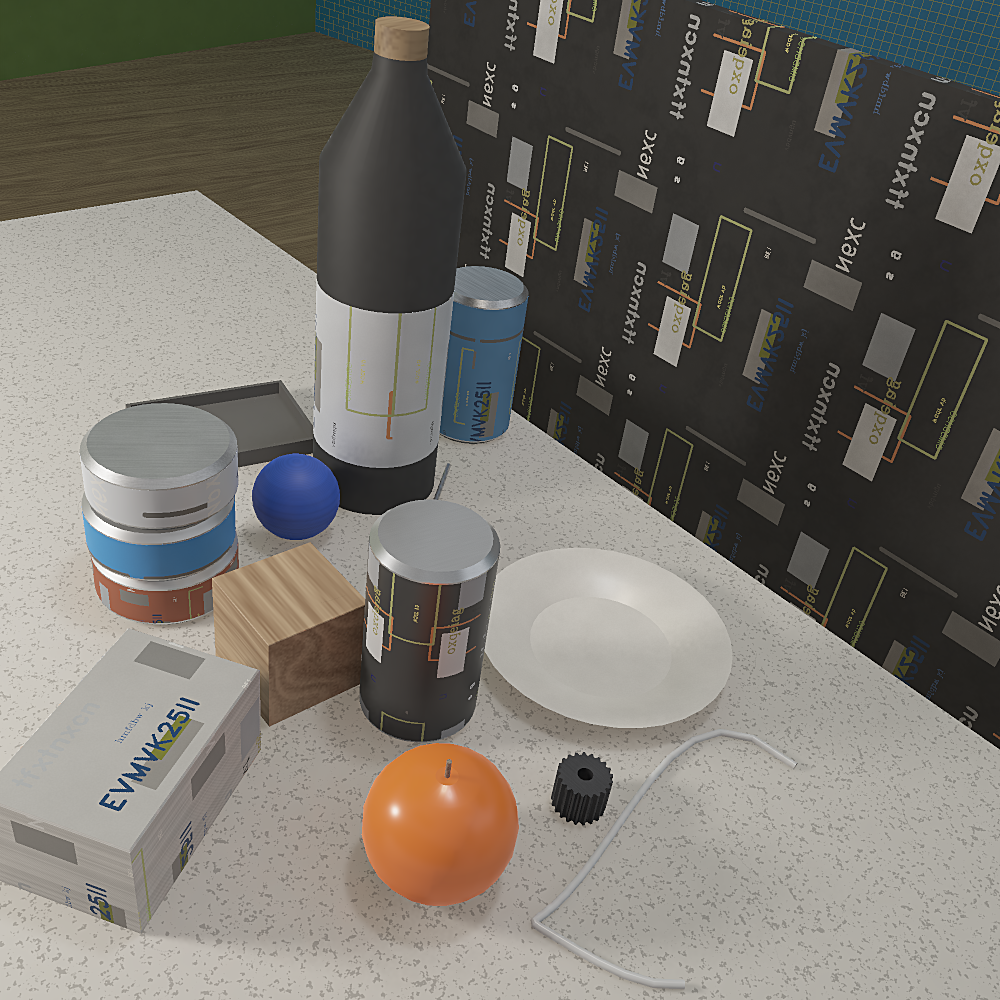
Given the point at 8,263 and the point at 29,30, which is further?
the point at 29,30

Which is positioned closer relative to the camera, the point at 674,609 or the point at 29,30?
the point at 674,609

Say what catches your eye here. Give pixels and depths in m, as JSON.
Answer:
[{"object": "cube", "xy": [291, 629], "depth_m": 0.551}]

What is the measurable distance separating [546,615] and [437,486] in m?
0.153

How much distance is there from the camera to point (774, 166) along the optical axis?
3.216 ft

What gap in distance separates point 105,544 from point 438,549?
7.93 inches

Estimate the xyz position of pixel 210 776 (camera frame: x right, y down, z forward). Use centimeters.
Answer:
(-13.7, 13.1, 50.1)

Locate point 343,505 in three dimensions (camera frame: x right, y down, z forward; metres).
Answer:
(-0.109, 0.004, 0.737)

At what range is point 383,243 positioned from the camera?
620 mm

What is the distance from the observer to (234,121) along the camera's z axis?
362.1cm

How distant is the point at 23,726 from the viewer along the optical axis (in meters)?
0.556

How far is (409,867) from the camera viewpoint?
465 mm

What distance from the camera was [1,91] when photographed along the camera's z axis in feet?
11.737

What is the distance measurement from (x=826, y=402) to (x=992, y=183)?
251 millimetres

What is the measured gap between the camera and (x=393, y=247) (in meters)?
0.622

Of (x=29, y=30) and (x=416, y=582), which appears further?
(x=29, y=30)

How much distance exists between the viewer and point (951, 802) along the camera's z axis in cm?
59.1

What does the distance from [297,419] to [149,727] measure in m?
0.367
